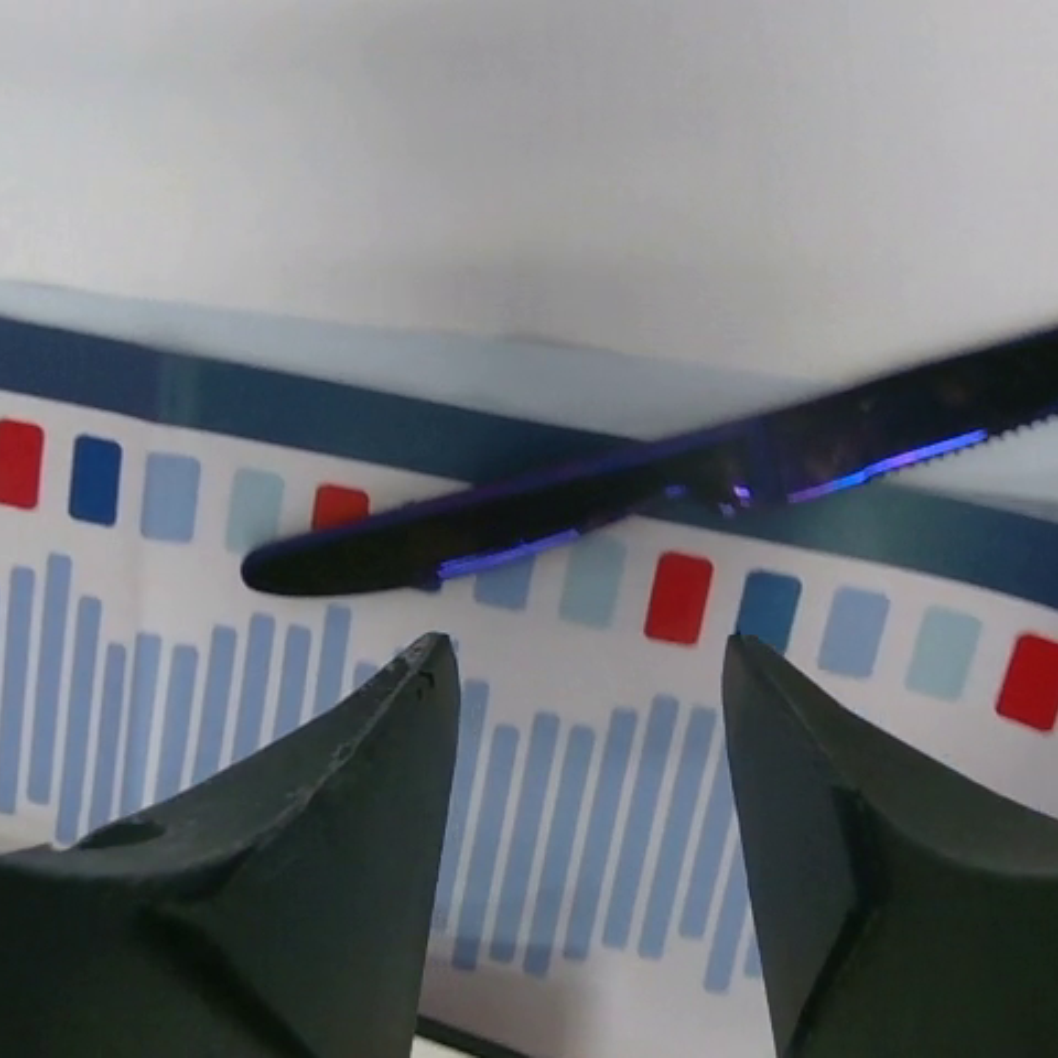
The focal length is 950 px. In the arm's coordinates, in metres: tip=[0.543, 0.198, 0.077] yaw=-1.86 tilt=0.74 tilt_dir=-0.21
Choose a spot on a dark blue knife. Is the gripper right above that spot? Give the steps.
Dark blue knife: at (724, 474)
Going straight down, the gripper lands at: (615, 583)
Offset right in the image ≈ 0.024 m
Offset up in the image ≈ 0.023 m
Image right, in the arm's axes = (cos(yaw), sin(yaw)) = (cos(-1.86), sin(-1.86)) = (-0.285, -0.958)
Image up, in the arm's axes = (-sin(yaw), cos(yaw)) = (0.958, -0.285)
Move = offset right * image right + offset up * image up = 0.024 * (-0.285, -0.958) + 0.023 * (0.958, -0.285) = (0.015, -0.030) m
Target = tip + move = (0.543, 0.198) + (0.015, -0.030) = (0.558, 0.168) m
Distance to move = sqrt(0.015^2 + (-0.030)^2) = 0.034 m
Lined up (within 0.02 m)? 0.034 >= 0.02, so no
